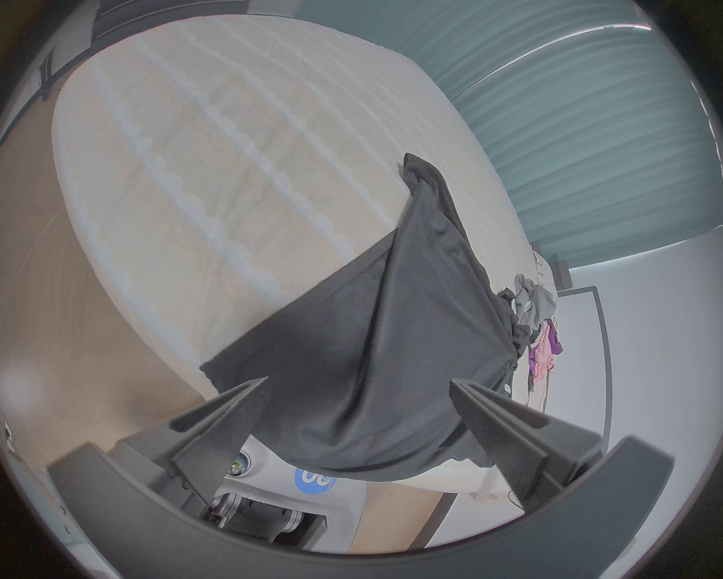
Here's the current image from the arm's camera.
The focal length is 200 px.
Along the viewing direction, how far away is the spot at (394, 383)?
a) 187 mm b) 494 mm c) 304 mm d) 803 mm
a)
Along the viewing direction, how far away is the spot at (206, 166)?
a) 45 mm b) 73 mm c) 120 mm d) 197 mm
c)
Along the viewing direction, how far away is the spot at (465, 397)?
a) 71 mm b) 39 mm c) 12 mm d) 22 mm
a)
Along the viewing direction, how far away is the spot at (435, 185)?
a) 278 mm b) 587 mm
a)
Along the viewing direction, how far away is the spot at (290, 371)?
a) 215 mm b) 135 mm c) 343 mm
b)
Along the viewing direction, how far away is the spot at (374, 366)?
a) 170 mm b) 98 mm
a)
